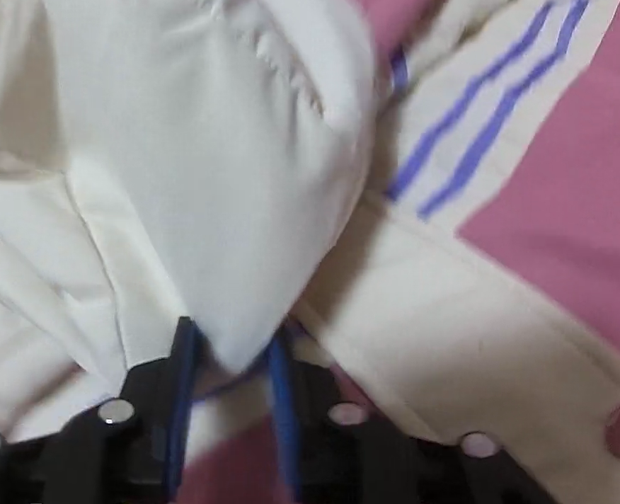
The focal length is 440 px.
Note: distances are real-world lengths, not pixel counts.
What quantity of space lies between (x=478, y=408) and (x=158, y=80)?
0.125 meters

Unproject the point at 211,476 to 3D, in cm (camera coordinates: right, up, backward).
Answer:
(-2.7, -6.8, -11.6)

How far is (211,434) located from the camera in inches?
4.92

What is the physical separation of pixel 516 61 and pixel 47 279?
214 mm

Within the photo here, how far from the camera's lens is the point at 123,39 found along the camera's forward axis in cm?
10.5

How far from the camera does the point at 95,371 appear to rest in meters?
0.133

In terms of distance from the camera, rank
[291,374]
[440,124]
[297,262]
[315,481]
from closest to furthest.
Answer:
[315,481] → [291,374] → [297,262] → [440,124]

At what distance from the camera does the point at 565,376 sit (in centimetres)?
10.1

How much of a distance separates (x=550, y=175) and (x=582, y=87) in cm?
5.0

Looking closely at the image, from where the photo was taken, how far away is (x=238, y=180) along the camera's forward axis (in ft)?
0.368

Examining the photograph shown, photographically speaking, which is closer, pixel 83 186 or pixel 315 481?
pixel 315 481

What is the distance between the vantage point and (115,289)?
5.00 inches

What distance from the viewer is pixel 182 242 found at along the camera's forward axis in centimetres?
11.7

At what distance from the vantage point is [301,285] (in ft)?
0.396

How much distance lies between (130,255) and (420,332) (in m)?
0.092

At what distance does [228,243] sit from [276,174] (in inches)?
0.88

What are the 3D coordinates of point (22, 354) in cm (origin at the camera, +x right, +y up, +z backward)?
(-11.1, -4.3, -14.1)

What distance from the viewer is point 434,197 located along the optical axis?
15.1 centimetres

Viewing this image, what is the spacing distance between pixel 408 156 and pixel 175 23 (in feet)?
0.332

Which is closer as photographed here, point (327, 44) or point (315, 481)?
point (315, 481)

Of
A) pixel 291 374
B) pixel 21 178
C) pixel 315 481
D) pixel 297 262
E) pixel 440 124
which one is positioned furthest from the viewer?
pixel 440 124

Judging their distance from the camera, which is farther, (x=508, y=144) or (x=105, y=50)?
(x=508, y=144)

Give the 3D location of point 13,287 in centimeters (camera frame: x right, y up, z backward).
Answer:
(-11.2, -1.6, -13.9)
